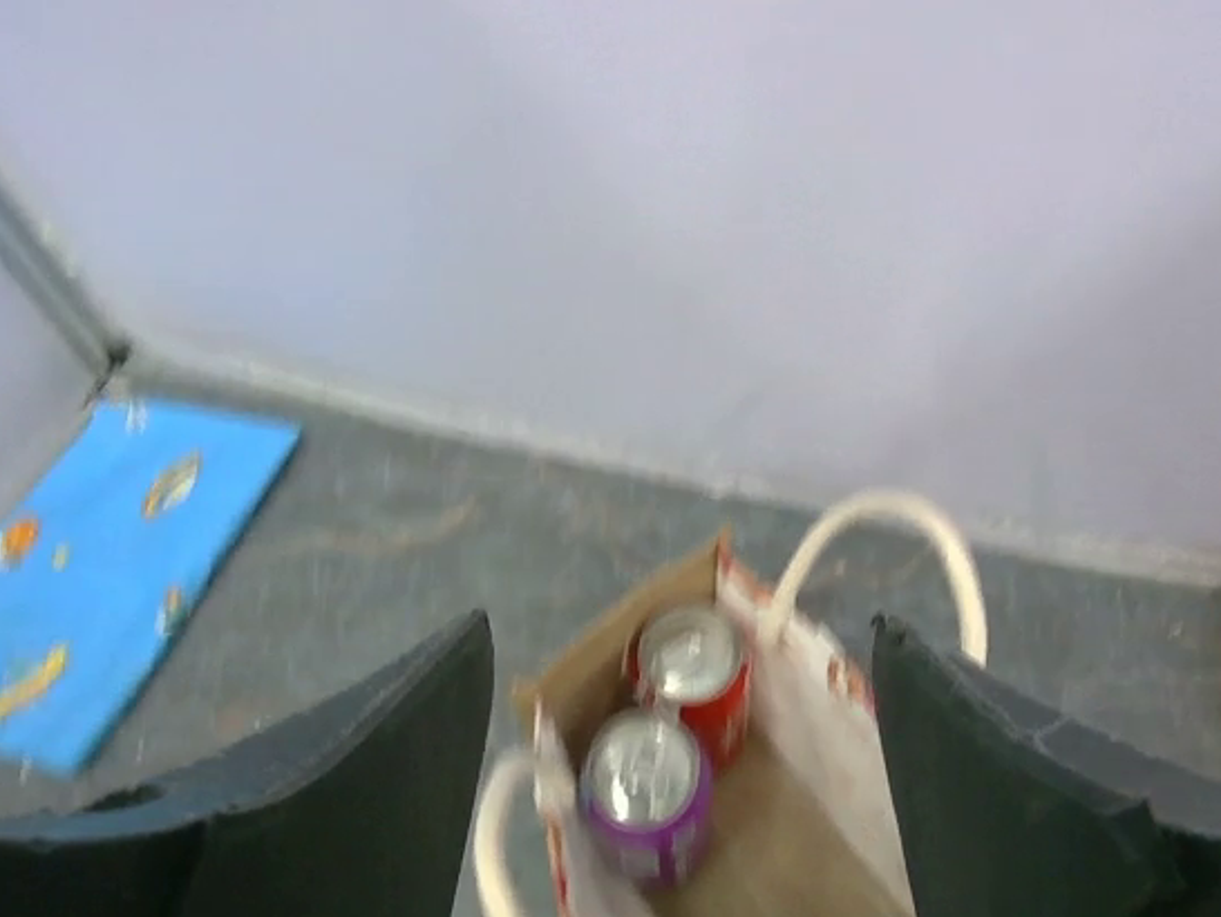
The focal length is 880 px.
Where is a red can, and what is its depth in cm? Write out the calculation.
Pixel: (687, 660)
Endpoints: (671, 712), (740, 633)
Span in the image = √((740 - 671)² + (712 - 633)²) = 105 px
Physical span ≈ 5.4 cm
Depth = focal length × physical span / span in the image = 880 × 5.4 / 105 = 45.3 cm
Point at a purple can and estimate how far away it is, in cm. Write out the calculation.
Pixel: (642, 772)
Endpoints: (582, 797), (710, 797)
Span in the image = 710 - 582 = 128 px
Physical span ≈ 6.1 cm
Depth = focal length × physical span / span in the image = 880 × 6.1 / 128 = 41.9 cm
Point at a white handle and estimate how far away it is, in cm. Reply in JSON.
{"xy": [976, 631], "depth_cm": 33.4}
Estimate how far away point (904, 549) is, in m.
0.620
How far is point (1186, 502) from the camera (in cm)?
55.8
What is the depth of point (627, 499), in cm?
65.1
